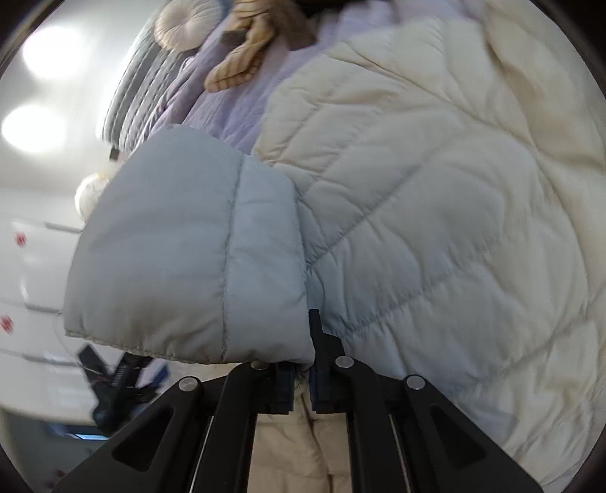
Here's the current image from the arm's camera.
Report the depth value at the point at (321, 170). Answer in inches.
~4.5 inches
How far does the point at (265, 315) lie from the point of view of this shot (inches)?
~3.0 inches
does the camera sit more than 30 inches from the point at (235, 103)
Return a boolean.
False
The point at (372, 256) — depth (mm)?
~90 millimeters
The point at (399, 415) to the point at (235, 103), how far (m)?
~0.429 meters
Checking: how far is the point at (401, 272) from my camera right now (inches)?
~3.2 inches
